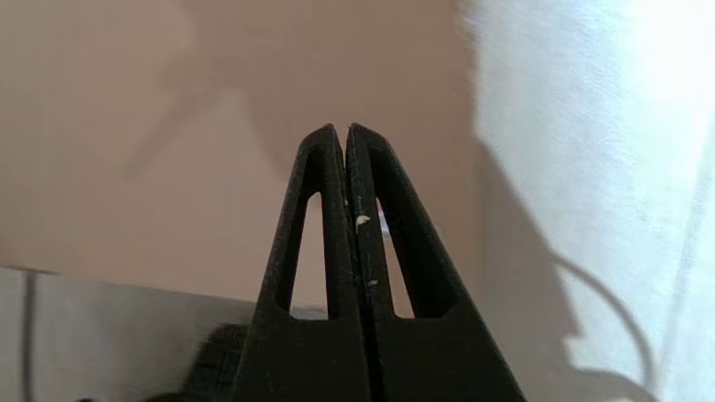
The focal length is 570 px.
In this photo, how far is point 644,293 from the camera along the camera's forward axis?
0.46 m

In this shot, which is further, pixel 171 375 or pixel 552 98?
pixel 171 375

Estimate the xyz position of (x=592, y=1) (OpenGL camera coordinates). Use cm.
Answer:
(14.9, 12.8, -37.3)

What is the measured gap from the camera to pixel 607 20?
37.6cm

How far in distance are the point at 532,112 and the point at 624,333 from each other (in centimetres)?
19.7

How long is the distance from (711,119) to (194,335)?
48.5 cm

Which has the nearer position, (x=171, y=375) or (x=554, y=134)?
(x=554, y=134)

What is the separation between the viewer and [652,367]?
486 mm

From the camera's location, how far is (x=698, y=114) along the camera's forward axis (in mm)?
390

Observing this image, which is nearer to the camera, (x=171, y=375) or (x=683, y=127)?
(x=683, y=127)

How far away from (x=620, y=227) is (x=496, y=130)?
0.376ft

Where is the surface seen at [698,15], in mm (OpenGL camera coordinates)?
(206, 114, -363)

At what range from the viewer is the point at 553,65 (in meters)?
0.40

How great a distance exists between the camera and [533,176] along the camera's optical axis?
436mm

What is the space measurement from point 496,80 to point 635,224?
0.15 meters

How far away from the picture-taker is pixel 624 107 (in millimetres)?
398

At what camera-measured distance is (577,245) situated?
0.45 metres

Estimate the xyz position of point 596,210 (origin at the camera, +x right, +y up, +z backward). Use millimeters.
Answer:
(172, -6, -437)

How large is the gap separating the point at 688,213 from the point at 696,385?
0.499ft

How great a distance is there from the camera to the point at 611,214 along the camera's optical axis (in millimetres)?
436

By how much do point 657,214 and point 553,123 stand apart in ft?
0.32
